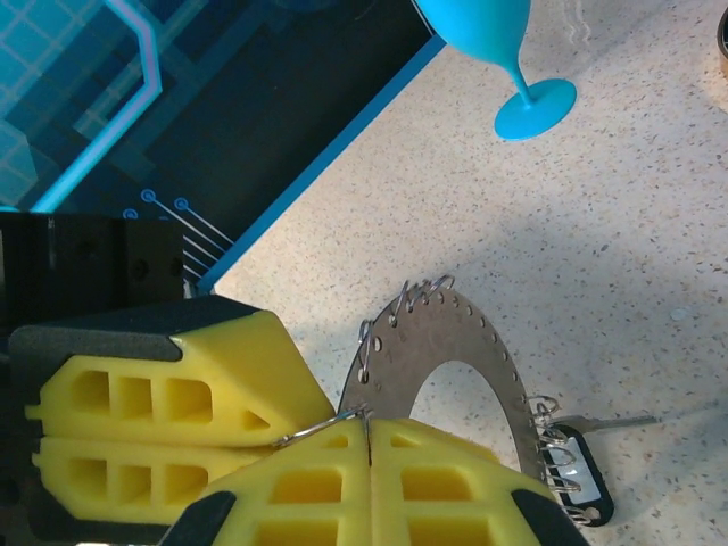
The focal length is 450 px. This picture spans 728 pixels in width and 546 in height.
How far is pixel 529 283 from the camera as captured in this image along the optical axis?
30.9 cm

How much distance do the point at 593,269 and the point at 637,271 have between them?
0.084 ft

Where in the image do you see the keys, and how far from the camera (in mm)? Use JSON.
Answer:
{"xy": [611, 425], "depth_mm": 230}

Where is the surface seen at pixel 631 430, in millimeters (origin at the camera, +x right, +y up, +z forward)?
(135, -78, 224)

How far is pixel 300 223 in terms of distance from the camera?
56.3 cm

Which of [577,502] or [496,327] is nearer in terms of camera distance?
[577,502]

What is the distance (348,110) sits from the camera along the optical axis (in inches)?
26.07

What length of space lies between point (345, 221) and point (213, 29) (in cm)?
29.4

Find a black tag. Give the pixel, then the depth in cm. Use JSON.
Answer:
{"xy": [581, 490], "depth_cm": 21.0}

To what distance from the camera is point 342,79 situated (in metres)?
0.635

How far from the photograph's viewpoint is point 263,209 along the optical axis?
679mm

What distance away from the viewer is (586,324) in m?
0.268

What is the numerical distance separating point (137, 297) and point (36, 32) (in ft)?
1.687

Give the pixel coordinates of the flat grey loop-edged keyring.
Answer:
[449,330]

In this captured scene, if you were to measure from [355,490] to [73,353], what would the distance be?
73mm

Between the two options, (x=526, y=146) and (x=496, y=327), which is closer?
(x=496, y=327)

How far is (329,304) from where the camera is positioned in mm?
434

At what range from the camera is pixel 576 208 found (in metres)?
0.319

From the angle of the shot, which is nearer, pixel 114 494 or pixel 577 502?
pixel 114 494

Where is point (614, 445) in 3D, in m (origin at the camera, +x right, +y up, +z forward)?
(0.127, -0.085, 0.225)
